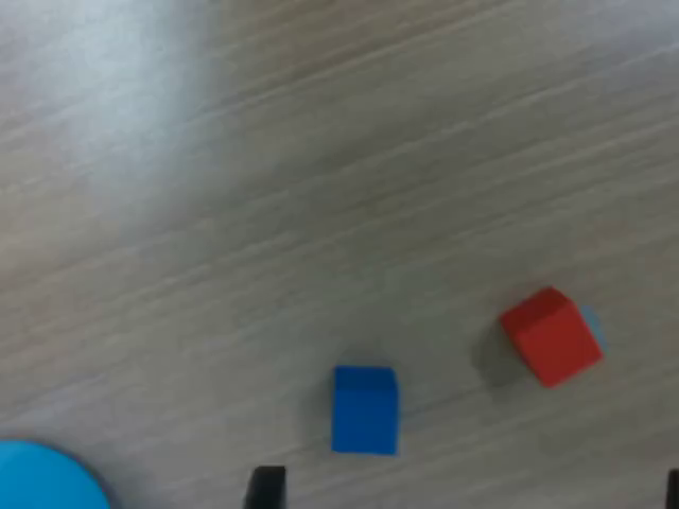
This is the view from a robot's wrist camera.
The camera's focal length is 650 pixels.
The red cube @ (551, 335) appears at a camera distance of 9.6 inches.
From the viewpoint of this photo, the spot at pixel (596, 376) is 10.7 inches away.
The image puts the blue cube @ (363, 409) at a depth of 9.7 inches.
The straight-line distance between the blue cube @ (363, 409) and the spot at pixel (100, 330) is 4.4 inches.
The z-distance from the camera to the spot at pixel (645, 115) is 10.1 inches.
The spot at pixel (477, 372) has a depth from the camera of 10.7 inches.
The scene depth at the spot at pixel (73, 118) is 9.9 inches.
